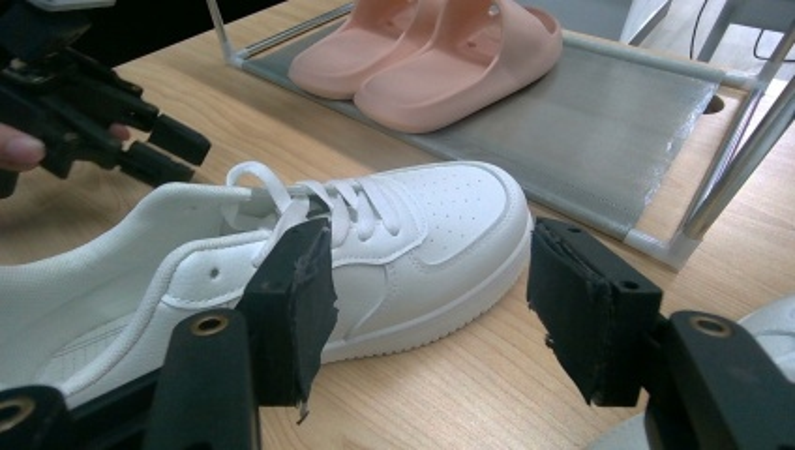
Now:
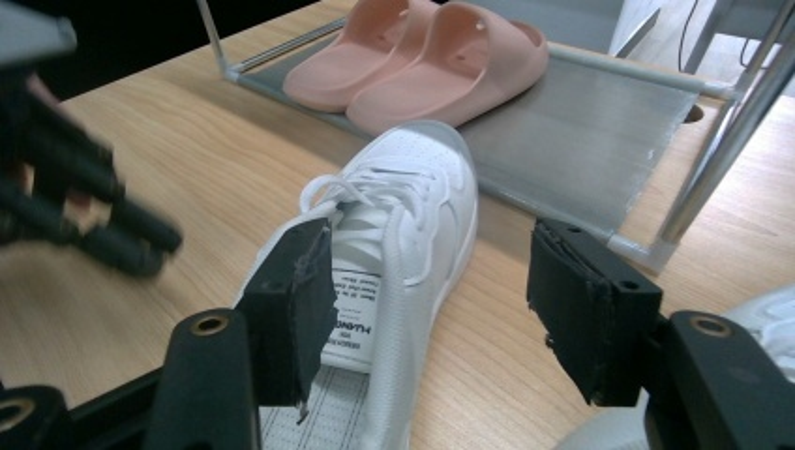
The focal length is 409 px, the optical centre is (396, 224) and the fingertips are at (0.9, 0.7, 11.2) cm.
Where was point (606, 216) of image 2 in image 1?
[624, 210]
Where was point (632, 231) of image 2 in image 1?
[651, 226]
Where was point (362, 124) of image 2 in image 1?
[370, 112]
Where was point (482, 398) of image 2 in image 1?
[495, 397]
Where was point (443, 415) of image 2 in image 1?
[454, 414]
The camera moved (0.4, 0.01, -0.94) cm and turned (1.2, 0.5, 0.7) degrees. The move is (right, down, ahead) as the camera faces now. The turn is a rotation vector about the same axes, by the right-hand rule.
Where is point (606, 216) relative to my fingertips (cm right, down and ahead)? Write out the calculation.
In image 1: (624, 210)
Lens distortion: small
Corrected for the turn = (624, 210) rotated by (-1.2, -0.5, -0.7) degrees = (619, 216)
Disparity in x = 619 - 606 = 13 px
Pixels from centre = 619 - 396 = 223 px
Depth = (focal length * move right - pixels from centre * move ahead) / disparity = (409 * 0.4 - 223 * (-0.94)) / 13 = (163.6 - (-209.62)) / 13 = 373.22 / 13 = 28.7 cm
Right of the camera = (x - centre x) * depth / focal length = (606 - 396) * 28.7 / 409 = 14.7 cm
Down from the camera = (y - centre y) * depth / focal length = (216 - 224) * 28.7 / 409 = -0.6 cm
Offset = (right, down, depth) - fingertips = (14.7, -0.6, 28.7) - (0.9, 0.7, 11.2) = (13.8, -1.3, 17.5) cm
Is that point where the fingertips would close? no
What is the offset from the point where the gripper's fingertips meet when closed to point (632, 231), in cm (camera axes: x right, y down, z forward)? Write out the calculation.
In image 1: (651, 226)
Lens distortion: small
Corrected for the turn = (651, 226) rotated by (-1.2, -0.5, -0.7) degrees = (646, 231)
Disparity in x = 646 - 632 = 14 px
Pixels from centre = 646 - 396 = 250 px
Depth = (focal length * move right - pixels from centre * move ahead) / disparity = (409 * 0.4 - 250 * (-0.94)) / 14 = (163.6 - (-235)) / 14 = 398.6 / 14 = 28.5 cm
Right of the camera: about 16.6 cm
Down from the camera: about 0.5 cm
Offset = (right, down, depth) - fingertips = (16.6, 0.5, 28.5) - (0.9, 0.7, 11.2) = (15.7, -0.2, 17.3) cm
Is that point where the fingertips would close? no
